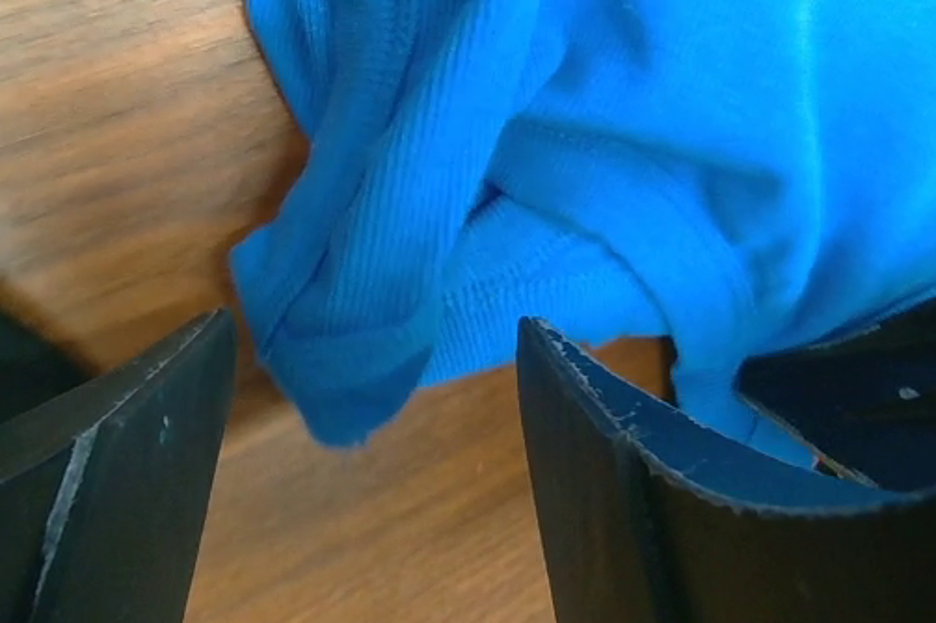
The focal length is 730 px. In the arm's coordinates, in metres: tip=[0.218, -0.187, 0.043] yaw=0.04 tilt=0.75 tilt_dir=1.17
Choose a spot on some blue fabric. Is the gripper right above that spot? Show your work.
Blue fabric: at (628, 39)
Where the gripper would land: (373, 333)
Gap right in the image ≈ 0.048 m
Gap up in the image ≈ 0.059 m
Image right, in the arm's axes = (cos(yaw), sin(yaw)) = (cos(0.04), sin(0.04)) = (0.999, 0.040)
Image up, in the arm's axes = (-sin(yaw), cos(yaw)) = (-0.040, 0.999)
Move = gap right * image right + gap up * image up = 0.048 * (0.999, 0.040) + 0.059 * (-0.040, 0.999) = (0.046, 0.061) m
Target = tip + move = (0.218, -0.187) + (0.046, 0.061) = (0.264, -0.126) m
Distance to move = sqrt(0.046^2 + 0.061^2) = 0.076 m
Lined up (within 0.02 m)? 0.076 >= 0.02, so no
